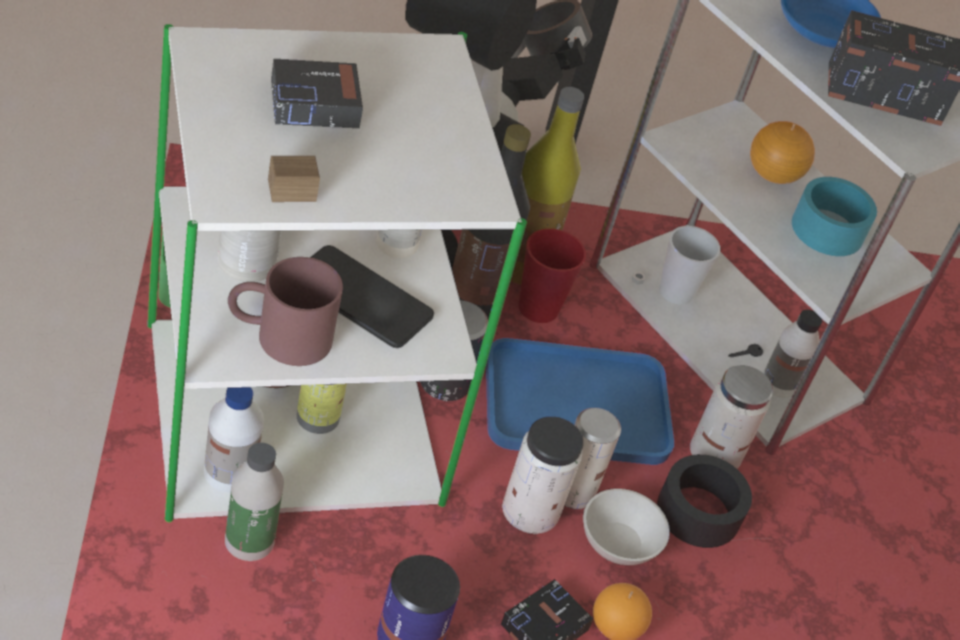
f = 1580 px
The segment joining the cup at 549,273 and the can at 419,600 has a length of 0.54 m.
Along the camera's viewing axis, the box at 547,616 is 1.76 m out.
The scene depth at the can at 419,600 is 1.64 m.
Measured point to point, the bowl at 823,17 and the box at 547,616 are 0.77 m apart.
